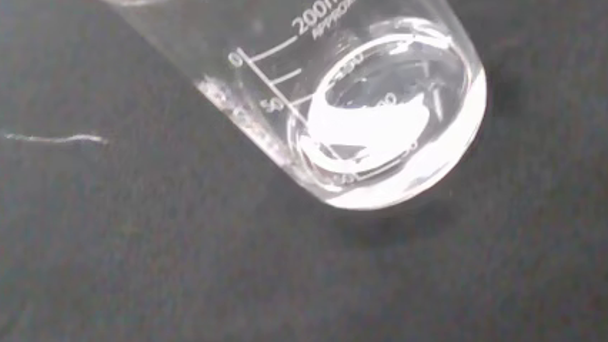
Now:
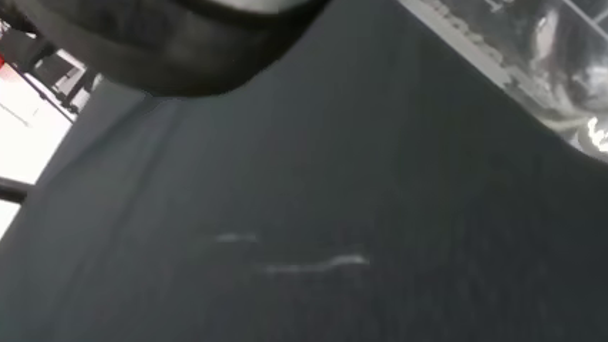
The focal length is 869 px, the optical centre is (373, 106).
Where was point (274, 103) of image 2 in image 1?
out of view
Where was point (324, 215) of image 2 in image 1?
[64, 95]
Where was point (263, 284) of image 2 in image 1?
[2, 148]
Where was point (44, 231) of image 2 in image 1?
out of view
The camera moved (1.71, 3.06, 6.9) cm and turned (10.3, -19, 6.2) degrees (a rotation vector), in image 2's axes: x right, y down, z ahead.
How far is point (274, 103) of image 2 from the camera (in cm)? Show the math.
Match in image 1: out of view, so can't triangulate
Depth by eye ≈ 41.5 cm
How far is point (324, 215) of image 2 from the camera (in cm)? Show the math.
Match in image 1: (64, 95)
Lens distortion: small
Without the rotation = (64, 95) rotated by (-10.3, 19, -6.2) degrees = (371, 267)
Disparity in y = 267 - 215 = 52 px
Pixels from centre = 267 - 106 = 161 px
Depth = (focal length × move down - pixels from centre × move ahead) / disparity = (869 × 3.06 - 161 × 6.9) / 52 = (2659.14 - 1110.9) / 52 = 1548.24 / 52 = 29.8 cm
